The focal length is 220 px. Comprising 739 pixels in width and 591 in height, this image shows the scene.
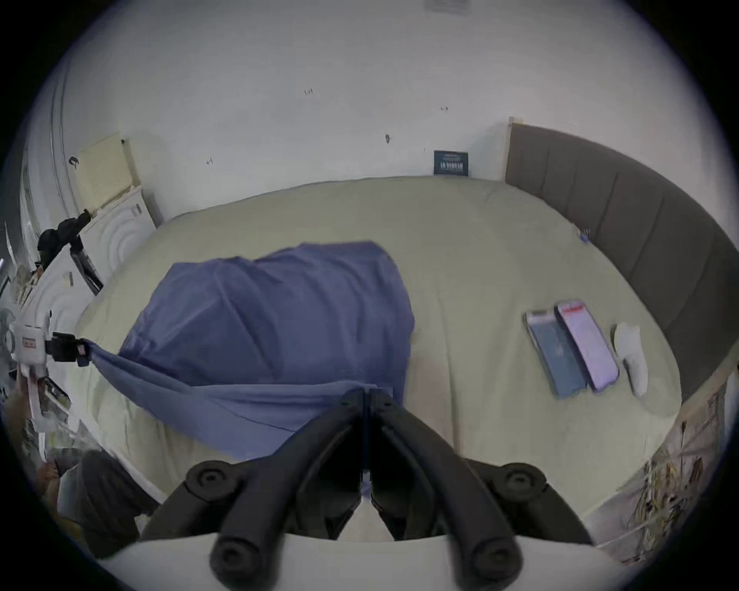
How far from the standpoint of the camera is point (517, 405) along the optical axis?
8.04 inches

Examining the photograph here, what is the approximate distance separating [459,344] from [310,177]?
1049 mm

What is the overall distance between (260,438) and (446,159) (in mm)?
1191

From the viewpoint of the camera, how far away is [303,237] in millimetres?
518

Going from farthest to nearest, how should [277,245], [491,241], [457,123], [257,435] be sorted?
1. [457,123]
2. [277,245]
3. [491,241]
4. [257,435]

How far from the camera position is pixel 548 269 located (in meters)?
0.350

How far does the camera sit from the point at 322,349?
10.86 inches

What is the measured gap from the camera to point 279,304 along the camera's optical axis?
33.2cm

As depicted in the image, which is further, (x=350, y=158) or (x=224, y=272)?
(x=350, y=158)

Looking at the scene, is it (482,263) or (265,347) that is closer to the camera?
(265,347)

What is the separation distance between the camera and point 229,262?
0.418 meters

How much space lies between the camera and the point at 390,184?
813mm

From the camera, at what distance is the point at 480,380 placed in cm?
23.6

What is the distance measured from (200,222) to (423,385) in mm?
1122

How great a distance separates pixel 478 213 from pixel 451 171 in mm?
564

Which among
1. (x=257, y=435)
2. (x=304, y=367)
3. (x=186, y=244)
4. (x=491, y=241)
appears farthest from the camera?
(x=186, y=244)

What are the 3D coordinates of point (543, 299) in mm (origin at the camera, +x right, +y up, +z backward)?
(306, -6, -306)

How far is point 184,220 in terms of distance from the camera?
0.916m

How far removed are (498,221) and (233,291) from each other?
643 mm

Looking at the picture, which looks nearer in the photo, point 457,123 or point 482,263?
point 482,263

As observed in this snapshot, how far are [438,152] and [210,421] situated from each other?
120.3cm

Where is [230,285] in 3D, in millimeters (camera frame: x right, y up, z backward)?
(-266, 20, -366)

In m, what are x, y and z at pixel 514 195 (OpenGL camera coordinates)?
(0.536, 0.374, -0.643)
